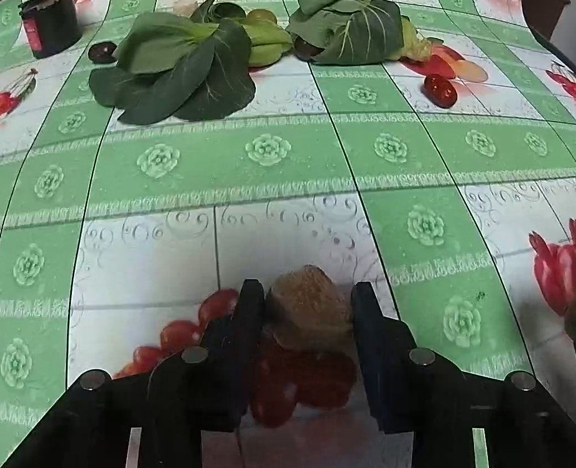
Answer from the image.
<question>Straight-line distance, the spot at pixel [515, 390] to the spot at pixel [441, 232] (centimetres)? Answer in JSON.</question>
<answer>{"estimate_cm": 10.2}</answer>
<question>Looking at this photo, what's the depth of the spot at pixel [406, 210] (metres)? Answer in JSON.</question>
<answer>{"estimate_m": 0.160}</answer>
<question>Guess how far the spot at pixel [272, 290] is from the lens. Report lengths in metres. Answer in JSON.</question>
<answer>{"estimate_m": 0.117}</answer>
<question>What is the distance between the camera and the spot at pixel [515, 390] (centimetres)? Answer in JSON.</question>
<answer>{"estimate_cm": 6.1}</answer>
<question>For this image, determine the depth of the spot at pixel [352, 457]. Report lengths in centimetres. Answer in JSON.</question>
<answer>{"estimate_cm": 10.2}</answer>
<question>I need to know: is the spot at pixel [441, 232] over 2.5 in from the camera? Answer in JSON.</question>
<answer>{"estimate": true}</answer>
